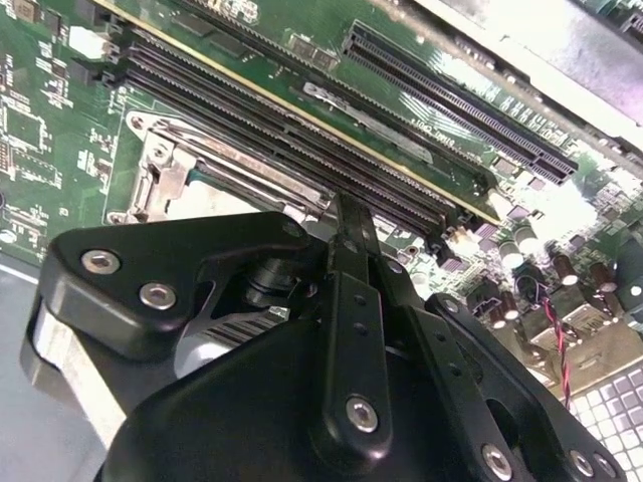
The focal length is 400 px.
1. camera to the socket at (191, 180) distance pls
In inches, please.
Roughly 6.5 inches from the viewpoint.
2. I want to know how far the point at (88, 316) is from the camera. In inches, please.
It's roughly 2.6 inches from the lens.
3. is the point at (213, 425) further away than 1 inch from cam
yes
